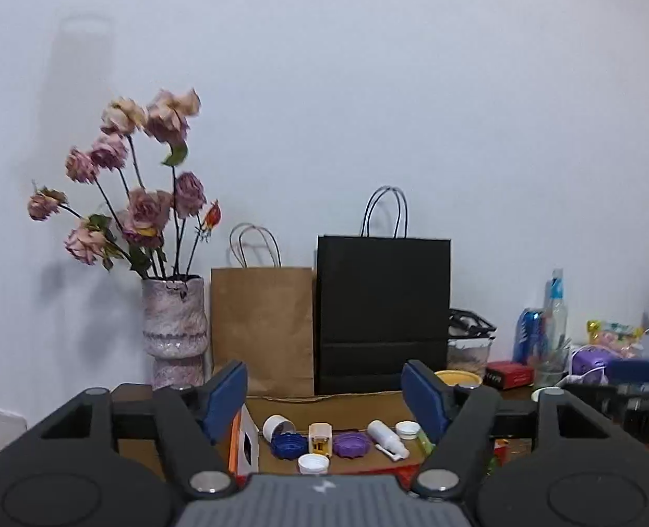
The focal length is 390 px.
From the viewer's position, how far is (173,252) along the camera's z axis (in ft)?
2.59

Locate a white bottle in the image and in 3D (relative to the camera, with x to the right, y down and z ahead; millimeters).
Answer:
(386, 438), at (95, 265, 543)

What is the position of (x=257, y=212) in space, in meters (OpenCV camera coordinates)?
(-0.141, -0.107, 0.810)

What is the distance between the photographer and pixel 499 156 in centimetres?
85.9

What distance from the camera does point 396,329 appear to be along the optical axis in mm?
734

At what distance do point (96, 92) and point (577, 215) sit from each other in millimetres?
1273

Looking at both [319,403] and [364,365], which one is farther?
[364,365]

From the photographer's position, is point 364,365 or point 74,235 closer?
point 74,235

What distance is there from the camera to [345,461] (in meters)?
0.51

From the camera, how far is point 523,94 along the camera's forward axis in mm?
859

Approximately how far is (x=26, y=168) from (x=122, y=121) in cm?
45.4

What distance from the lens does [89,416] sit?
8.2 cm

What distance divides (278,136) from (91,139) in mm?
449

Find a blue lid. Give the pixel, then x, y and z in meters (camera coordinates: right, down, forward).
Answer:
[289, 444], at (-0.052, 0.264, 0.523)

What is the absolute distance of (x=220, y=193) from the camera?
31.51 inches

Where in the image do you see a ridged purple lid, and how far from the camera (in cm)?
[351,444], 52.7 cm

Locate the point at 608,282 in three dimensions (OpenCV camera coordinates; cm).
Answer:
(82.7, 5.0, 91.3)

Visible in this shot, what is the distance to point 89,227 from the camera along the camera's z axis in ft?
1.90

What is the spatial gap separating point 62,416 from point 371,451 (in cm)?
54.7
